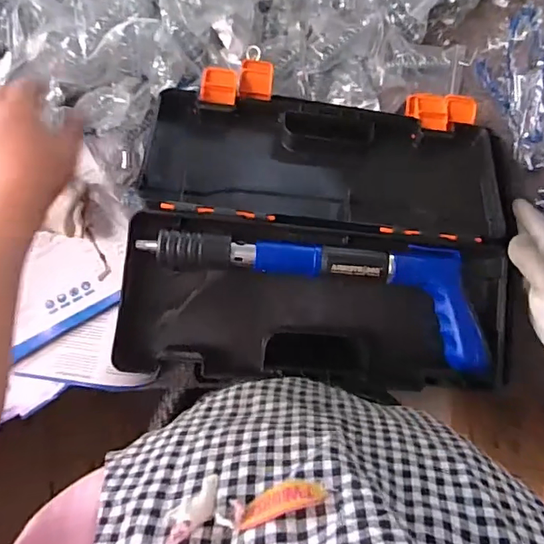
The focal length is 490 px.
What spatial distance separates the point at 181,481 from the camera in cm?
27.1

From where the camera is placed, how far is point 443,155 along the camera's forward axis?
1.612 ft

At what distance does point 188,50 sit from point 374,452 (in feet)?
1.520

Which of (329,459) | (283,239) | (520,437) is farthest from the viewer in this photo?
(520,437)

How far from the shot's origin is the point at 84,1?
20.60 inches

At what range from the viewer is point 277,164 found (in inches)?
18.29

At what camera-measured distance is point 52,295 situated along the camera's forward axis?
0.590m

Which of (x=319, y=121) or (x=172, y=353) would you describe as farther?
(x=319, y=121)

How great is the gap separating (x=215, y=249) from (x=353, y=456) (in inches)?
8.31

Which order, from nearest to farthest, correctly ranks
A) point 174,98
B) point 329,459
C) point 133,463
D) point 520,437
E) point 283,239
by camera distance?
point 329,459, point 133,463, point 283,239, point 174,98, point 520,437

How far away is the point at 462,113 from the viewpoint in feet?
1.713

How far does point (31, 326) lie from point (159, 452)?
36.4 centimetres

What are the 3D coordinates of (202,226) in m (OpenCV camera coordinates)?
(-0.056, -0.041, 0.422)

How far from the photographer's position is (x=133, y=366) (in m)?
0.431

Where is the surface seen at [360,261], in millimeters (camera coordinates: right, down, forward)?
(80, -11, 428)

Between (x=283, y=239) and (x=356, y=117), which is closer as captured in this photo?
(x=283, y=239)

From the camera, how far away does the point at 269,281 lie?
45.9 centimetres

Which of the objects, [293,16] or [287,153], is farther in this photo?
[293,16]

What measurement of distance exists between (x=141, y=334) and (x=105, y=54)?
321 millimetres

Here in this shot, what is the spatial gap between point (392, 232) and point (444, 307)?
3.35 inches

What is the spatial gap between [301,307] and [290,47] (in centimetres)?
32.2

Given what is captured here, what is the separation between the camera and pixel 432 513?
253 mm

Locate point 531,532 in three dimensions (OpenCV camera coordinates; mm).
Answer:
(135, 133, 251)
